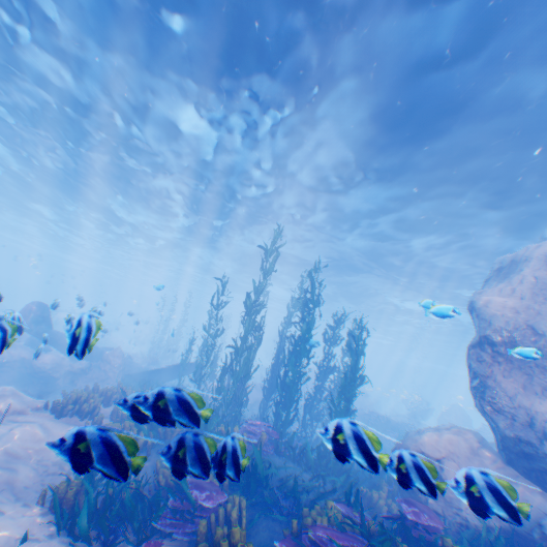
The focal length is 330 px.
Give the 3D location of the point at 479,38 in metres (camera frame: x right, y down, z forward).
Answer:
(5.16, -5.92, 8.93)

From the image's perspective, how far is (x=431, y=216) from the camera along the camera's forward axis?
17.2 m

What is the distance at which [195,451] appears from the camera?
3.68 metres

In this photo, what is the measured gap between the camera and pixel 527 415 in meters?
8.61

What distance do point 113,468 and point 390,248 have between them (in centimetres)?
2128

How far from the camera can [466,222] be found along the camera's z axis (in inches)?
671

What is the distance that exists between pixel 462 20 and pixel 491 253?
1413 cm

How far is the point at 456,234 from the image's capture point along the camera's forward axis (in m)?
18.3

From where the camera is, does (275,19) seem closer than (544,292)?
Yes

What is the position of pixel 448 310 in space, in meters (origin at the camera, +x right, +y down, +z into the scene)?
(4.13, 0.90, 8.18)

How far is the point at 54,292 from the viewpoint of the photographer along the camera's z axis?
5469cm

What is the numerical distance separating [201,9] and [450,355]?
5692 cm

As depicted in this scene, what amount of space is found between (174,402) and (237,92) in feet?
39.0

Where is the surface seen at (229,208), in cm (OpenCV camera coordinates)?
(-304, -432, 2206)

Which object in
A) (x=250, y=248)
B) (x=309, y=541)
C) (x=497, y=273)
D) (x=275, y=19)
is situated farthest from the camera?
(x=250, y=248)

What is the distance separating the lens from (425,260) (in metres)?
22.3

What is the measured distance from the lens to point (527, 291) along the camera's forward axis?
10.7 meters

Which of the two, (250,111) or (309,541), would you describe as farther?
(250,111)

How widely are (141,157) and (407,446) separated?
18421 mm

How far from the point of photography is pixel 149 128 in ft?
51.6

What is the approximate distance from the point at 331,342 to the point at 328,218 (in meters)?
8.28

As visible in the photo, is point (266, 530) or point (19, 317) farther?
point (19, 317)

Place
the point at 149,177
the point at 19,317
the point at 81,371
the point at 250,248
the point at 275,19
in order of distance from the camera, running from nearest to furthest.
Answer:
the point at 19,317
the point at 275,19
the point at 81,371
the point at 149,177
the point at 250,248
